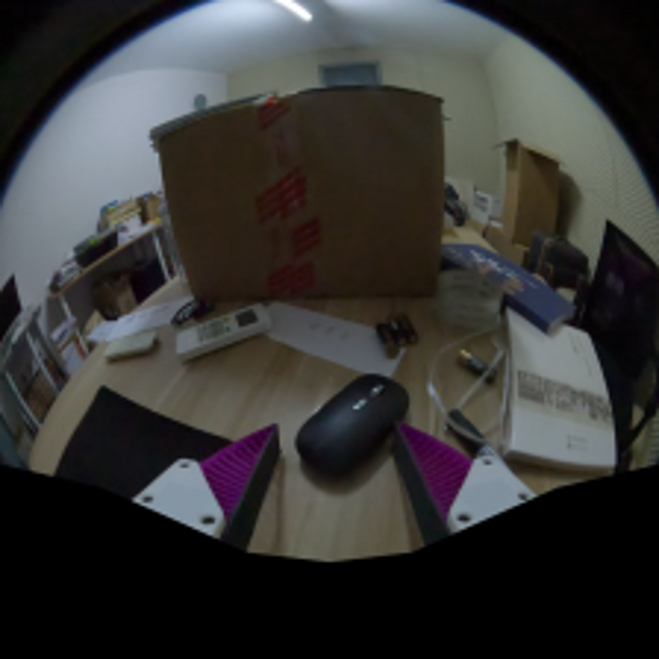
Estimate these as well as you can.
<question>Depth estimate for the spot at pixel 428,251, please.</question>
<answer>Approximately 32.8 cm.</answer>
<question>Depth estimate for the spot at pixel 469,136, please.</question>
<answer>Approximately 217.6 cm.</answer>
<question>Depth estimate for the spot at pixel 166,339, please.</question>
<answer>Approximately 33.4 cm.</answer>
